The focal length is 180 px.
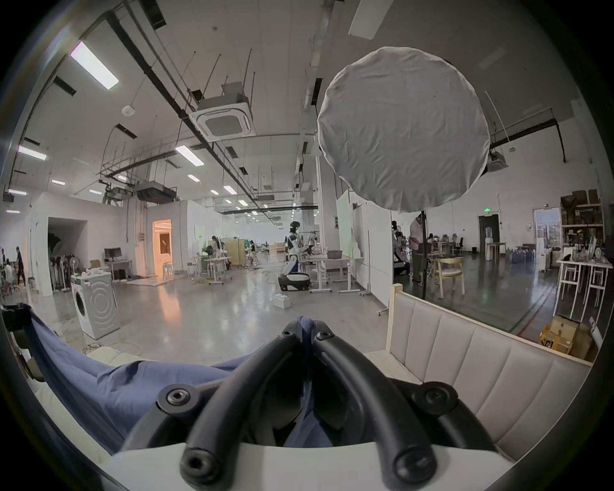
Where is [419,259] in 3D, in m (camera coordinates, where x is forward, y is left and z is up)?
(3.595, -2.535, -0.316)

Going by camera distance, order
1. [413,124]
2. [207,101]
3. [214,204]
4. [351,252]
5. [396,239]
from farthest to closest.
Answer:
[214,204]
[396,239]
[351,252]
[207,101]
[413,124]

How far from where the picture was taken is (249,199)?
7.46 metres

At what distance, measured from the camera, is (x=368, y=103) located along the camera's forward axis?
59.3 cm

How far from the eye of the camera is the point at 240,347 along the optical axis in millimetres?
1737

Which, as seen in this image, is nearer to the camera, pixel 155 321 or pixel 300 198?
pixel 155 321

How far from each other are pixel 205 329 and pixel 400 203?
8.870ft

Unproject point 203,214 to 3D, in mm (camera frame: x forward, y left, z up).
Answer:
(6885, 4413, 1342)

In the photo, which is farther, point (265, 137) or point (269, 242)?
point (269, 242)

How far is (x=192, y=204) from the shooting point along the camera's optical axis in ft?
20.64

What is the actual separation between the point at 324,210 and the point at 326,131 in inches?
203.56

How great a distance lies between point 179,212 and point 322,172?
5.67 m

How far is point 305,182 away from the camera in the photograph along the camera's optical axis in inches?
291.11

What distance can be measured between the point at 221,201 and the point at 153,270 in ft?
13.48

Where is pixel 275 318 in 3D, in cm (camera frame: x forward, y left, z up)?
(259.4, 48.7, -110.3)

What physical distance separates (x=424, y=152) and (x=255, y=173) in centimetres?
839.8

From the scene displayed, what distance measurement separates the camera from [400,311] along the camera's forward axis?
0.78 metres

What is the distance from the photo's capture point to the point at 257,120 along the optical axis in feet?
16.25

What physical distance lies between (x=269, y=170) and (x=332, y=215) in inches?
168.78

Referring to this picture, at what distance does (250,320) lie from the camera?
2.49 metres

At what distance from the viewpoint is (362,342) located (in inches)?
68.00

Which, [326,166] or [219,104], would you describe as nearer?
[219,104]

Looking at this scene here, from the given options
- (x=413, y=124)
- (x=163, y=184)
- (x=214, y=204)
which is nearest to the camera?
(x=413, y=124)
